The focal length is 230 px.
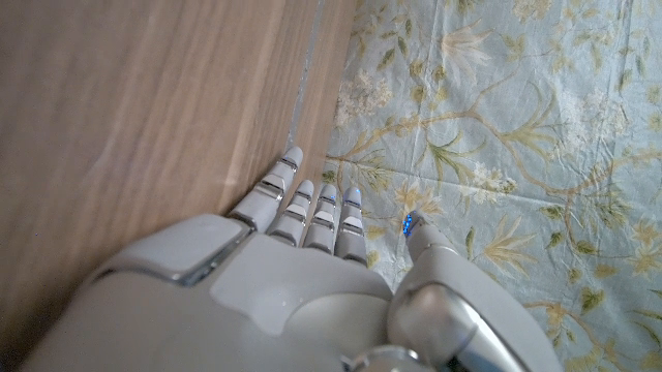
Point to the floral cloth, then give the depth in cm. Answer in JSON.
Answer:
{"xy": [497, 123], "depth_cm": 44.0}

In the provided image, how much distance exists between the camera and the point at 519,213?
1.410ft

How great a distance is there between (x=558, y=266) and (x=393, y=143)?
0.366m

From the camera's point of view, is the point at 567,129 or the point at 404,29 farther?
the point at 404,29

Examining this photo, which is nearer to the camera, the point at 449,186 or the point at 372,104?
the point at 449,186

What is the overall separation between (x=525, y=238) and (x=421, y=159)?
0.232m

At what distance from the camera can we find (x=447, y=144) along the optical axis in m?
0.454

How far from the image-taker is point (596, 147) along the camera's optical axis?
0.412 meters

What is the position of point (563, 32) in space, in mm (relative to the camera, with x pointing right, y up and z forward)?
(422, 277, 426)

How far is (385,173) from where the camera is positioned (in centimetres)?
47.0

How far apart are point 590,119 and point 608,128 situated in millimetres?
33

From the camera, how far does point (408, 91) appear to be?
47.9 cm

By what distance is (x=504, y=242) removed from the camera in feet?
1.419

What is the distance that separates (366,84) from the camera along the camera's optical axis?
0.503 meters

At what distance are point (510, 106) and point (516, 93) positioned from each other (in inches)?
1.00

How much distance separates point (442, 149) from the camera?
1.492 feet

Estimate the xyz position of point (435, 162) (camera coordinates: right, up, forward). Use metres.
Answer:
(0.198, 0.057, 0.455)
